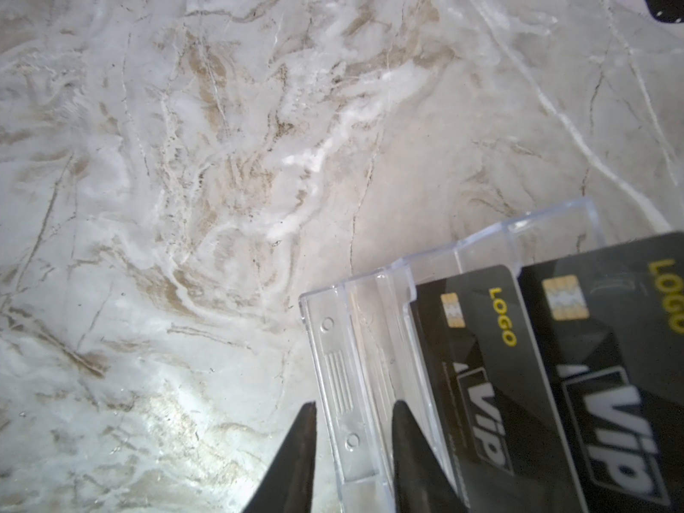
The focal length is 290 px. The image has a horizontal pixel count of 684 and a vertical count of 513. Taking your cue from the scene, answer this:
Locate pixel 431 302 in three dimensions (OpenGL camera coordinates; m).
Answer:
(0.034, -0.016, -0.107)

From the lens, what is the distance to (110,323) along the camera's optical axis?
0.611 ft

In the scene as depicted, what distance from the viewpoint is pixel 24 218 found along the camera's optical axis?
0.660 feet

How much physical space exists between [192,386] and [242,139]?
0.147 m

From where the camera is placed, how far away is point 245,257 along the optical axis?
18.2 centimetres

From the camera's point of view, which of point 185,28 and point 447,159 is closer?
point 447,159

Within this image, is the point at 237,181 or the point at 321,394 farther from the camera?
the point at 237,181

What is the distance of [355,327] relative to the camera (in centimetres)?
16.9

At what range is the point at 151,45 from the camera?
0.208 meters

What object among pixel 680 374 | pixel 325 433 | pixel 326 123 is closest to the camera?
pixel 680 374

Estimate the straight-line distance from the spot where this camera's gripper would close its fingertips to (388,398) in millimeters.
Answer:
75

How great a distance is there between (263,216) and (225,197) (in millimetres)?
28

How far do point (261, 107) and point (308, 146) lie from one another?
0.138ft

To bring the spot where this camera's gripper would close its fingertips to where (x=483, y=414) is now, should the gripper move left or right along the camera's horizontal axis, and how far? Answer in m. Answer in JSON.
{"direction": "right", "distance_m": 0.041}

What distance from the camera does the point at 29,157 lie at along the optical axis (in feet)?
0.677

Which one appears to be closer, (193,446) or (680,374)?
(680,374)

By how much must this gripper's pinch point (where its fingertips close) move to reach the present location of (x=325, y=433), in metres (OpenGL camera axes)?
(-0.014, -0.043, -0.069)

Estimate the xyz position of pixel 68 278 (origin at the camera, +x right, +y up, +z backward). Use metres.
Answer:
(-0.175, -0.013, -0.193)

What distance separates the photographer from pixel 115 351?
0.603 ft

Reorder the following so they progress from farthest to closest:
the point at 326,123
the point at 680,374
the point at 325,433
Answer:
the point at 326,123 > the point at 325,433 > the point at 680,374

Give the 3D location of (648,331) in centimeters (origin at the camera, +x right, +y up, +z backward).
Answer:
(7.1, -1.6, -6.3)

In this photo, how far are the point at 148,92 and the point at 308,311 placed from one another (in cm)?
17.9

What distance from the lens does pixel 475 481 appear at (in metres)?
0.101

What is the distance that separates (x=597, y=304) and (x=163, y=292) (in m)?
0.211

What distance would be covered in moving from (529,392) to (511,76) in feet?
0.605

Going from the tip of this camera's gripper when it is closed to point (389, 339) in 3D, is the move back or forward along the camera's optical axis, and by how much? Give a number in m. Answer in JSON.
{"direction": "forward", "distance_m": 0.071}

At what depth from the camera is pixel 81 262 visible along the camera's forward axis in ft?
0.634
